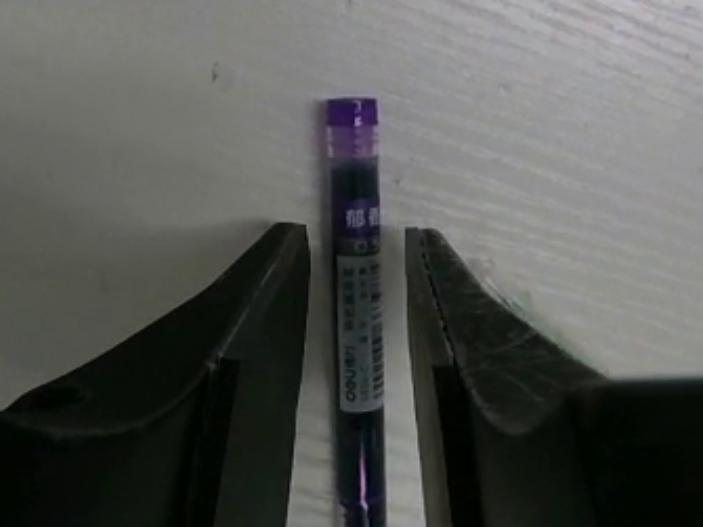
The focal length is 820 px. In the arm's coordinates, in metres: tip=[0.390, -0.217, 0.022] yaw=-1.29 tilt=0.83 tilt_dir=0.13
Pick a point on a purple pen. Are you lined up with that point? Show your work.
Purple pen: pixel (355, 267)
Going straight down, the gripper lands at: (352, 240)
Error right in the image ~ 0.001 m
Error up in the image ~ -0.005 m
Image right, in the arm's axes = (cos(yaw), sin(yaw)) = (cos(-1.29), sin(-1.29)) = (0.277, -0.961)
Image up, in the arm's axes = (-sin(yaw), cos(yaw)) = (0.961, 0.277)
Move = error right * image right + error up * image up = 0.001 * (0.277, -0.961) + (-0.005) * (0.961, 0.277) = (-0.005, -0.002) m
New position = tip + move = (0.390, -0.217) + (-0.005, -0.002) = (0.385, -0.219) m
Distance to move = sqrt((-0.005)**2 + (-0.002)**2) = 0.005 m
Lined up (within 0.02 m)? 0.005 < 0.02, so yes
